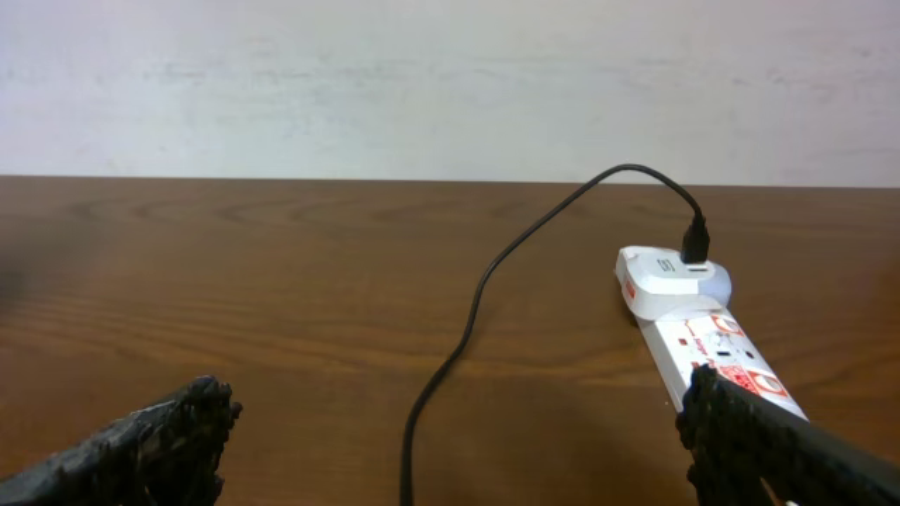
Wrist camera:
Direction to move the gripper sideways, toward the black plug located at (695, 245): right.
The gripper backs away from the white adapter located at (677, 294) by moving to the left.
